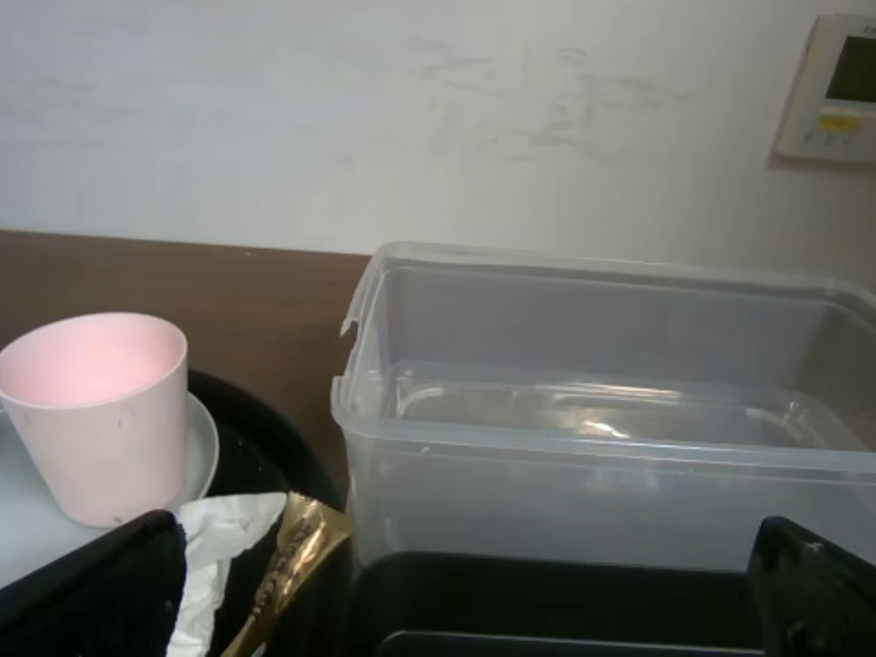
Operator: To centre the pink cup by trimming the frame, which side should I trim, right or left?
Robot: right
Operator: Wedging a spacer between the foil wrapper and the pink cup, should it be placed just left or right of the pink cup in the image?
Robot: right
